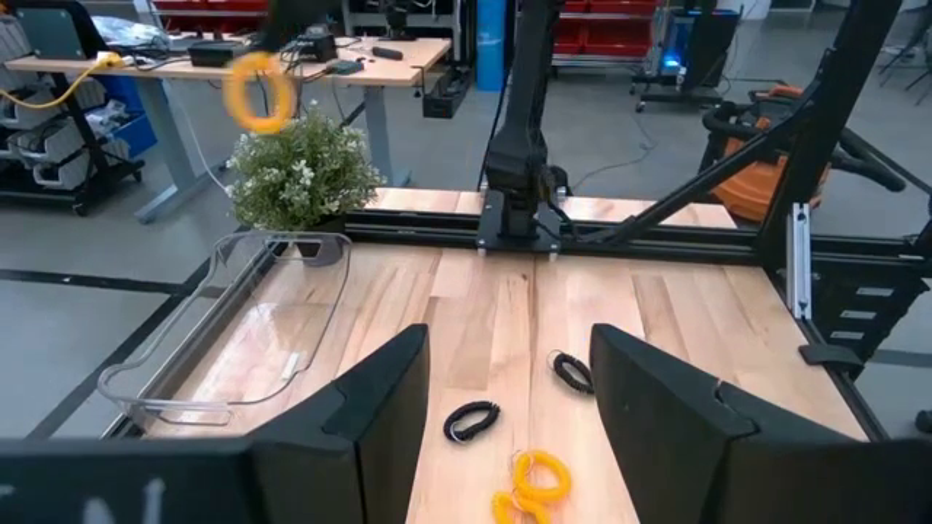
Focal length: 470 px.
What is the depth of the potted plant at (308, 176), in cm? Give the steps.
Physical span ≈ 18.1 cm
Opposite edges: (234, 208), (364, 153)
Span in pixels = sqrt((364 - 234)^2 + (208 - 153)^2) = 141 px
Depth = focal length * physical span / span in pixels = 470 * 18.1 / 141 = 60.3 cm
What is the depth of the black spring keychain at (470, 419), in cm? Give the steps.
Physical span ≈ 6.0 cm
Opposite edges: (446, 435), (495, 403)
Span in pixels = sqrt((495 - 446)^2 + (435 - 403)^2) = 59 px
Depth = focal length * physical span / span in pixels = 470 * 6.0 / 59 = 47.8 cm
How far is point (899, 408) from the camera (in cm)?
144.9
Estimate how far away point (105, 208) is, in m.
2.555
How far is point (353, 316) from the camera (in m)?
0.614
